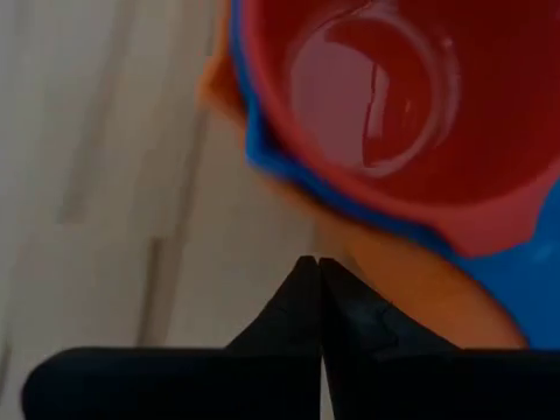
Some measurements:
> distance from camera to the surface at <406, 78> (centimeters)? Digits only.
11.8
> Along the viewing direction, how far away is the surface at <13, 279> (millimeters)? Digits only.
118
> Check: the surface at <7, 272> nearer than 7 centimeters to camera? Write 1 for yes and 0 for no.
0
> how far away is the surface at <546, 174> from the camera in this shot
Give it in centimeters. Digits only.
8.2
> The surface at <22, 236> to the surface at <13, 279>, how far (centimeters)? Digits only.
1.4
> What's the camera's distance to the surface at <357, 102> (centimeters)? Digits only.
11.8
